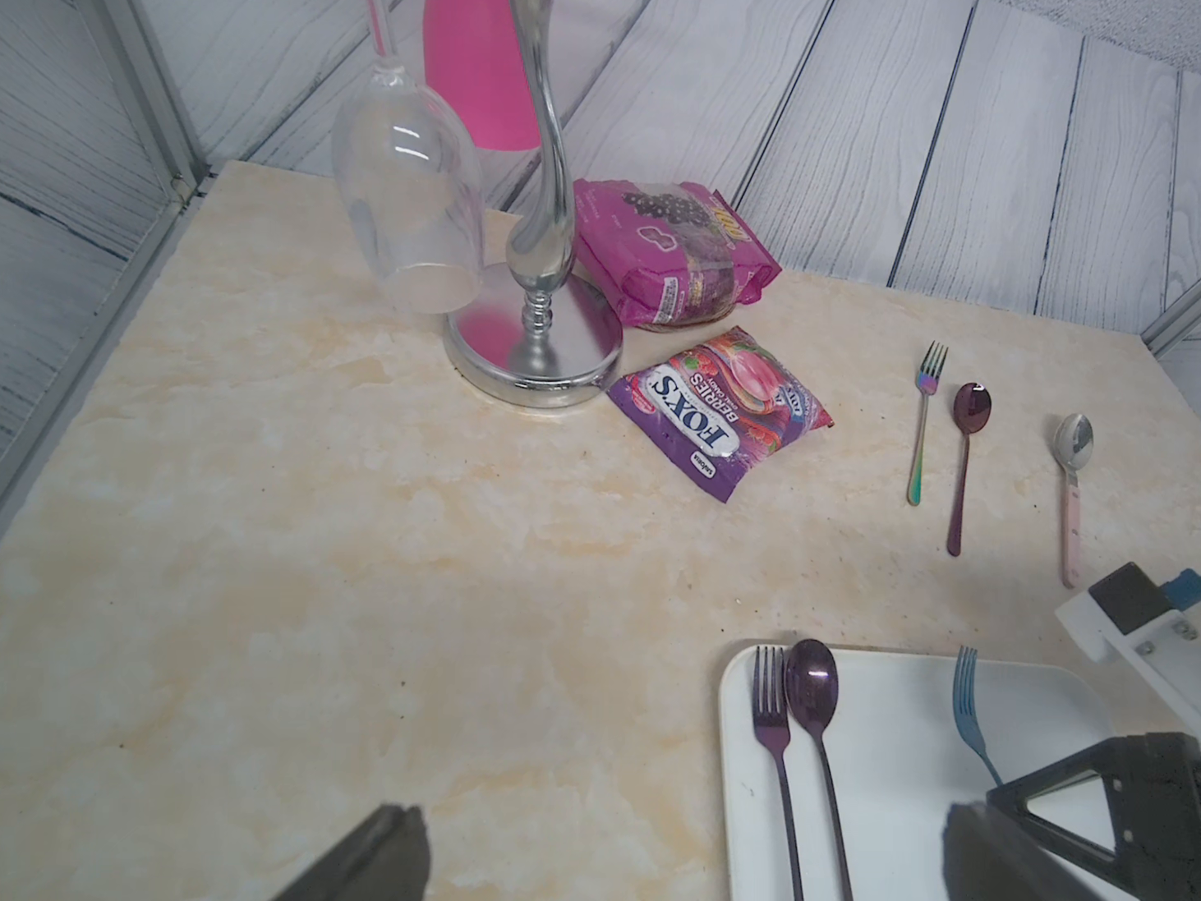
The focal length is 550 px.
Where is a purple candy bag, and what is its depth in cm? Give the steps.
Position in the image: (673, 256)
Edge pixels: (675, 326), (678, 184)
Size in the image = √((678 - 675)² + (326 - 184)²) = 142 px
Real size ≈ 12.5 cm
Distance from the camera = focal length · real size / size in the image = 550 · 12.5 / 142 = 48.4 cm
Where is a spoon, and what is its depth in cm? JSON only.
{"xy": [809, 659], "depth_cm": 34.7}
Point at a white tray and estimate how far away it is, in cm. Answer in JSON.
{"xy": [908, 769], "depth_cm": 34.9}
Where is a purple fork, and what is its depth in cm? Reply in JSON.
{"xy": [771, 721], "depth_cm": 33.6}
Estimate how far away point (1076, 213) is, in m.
0.669
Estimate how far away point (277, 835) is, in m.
0.258
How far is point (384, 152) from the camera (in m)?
0.259
